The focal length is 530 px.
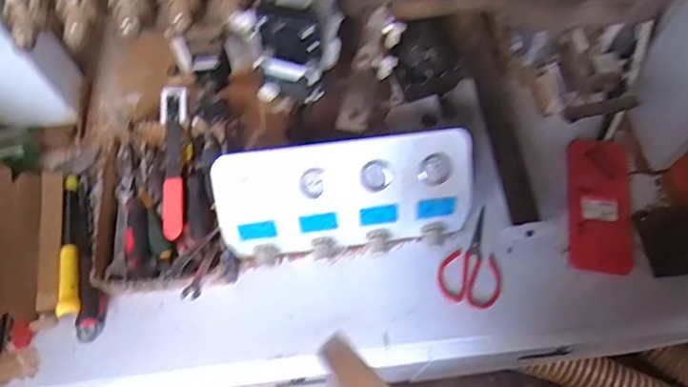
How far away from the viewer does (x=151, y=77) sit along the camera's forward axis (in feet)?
3.530

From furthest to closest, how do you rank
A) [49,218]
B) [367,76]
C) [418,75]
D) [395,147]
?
1. [418,75]
2. [49,218]
3. [395,147]
4. [367,76]

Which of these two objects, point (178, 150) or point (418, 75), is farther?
point (418, 75)

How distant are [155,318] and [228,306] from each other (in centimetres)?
11.5

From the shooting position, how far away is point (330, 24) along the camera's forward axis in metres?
0.672

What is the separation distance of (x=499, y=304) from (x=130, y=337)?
0.583 metres

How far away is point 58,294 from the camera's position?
31.49 inches

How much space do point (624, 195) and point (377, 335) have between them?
1.625 ft

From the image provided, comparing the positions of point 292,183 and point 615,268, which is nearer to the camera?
point 292,183

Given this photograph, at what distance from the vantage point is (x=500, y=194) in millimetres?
866

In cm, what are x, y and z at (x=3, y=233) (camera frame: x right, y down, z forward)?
(-54.6, 6.3, 85.5)

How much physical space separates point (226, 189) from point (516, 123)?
0.561 m

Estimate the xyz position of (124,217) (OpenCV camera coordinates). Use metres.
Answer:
(-0.364, 0.040, 0.885)

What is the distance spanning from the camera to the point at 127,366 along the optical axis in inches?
32.60

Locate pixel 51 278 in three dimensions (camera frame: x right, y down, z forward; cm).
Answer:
(-45.0, 13.1, 82.2)

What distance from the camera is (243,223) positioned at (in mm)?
791

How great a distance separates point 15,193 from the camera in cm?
88.6

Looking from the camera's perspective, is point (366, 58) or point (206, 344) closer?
point (366, 58)

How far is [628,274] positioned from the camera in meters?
0.869

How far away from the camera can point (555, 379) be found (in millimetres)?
1285

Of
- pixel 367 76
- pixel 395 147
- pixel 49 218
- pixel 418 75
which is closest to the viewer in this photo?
pixel 367 76

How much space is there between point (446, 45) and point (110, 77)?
663 millimetres

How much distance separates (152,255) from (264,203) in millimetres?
212
